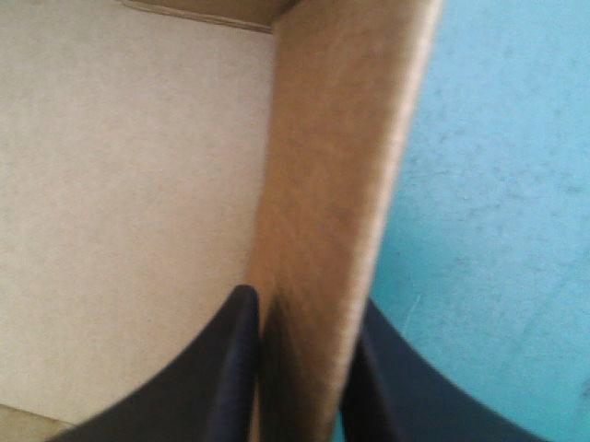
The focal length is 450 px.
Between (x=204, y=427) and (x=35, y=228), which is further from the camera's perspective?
(x=35, y=228)

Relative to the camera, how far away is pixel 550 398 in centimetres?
17.6

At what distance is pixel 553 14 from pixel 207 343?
16.3 centimetres

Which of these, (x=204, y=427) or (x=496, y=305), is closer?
(x=204, y=427)

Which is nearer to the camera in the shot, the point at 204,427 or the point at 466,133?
the point at 204,427

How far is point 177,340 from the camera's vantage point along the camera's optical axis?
0.623 feet

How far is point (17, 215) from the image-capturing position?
7.56 inches

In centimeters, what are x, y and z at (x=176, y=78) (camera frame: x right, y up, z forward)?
(-4.6, 4.8, 18.0)

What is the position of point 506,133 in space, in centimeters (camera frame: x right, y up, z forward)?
(7.9, 2.4, 17.0)

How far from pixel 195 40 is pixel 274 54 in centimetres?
3.1

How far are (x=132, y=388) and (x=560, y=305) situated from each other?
0.174 meters

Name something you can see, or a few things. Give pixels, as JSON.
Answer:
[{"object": "wall", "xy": [341, 184]}]

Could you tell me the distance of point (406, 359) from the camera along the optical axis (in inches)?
3.32

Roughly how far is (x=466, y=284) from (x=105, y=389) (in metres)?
0.156

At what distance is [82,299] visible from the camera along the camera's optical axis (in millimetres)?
193

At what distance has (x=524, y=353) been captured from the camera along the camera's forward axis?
0.176 m

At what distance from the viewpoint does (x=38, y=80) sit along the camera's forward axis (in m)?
0.185

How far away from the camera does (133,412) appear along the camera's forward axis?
0.066m
